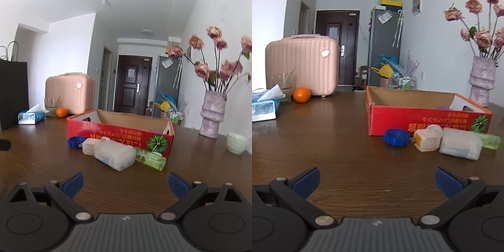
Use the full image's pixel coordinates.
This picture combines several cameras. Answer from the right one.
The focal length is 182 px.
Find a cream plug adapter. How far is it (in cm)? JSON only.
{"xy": [427, 140], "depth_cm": 34.8}
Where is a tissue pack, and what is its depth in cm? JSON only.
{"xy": [260, 109], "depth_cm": 42.3}
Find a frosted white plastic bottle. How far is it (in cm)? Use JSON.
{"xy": [462, 147], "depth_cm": 32.4}
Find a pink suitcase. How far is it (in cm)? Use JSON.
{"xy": [303, 63], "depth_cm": 62.2}
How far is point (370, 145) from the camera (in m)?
0.368
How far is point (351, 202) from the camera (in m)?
0.217
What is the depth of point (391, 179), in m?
0.269
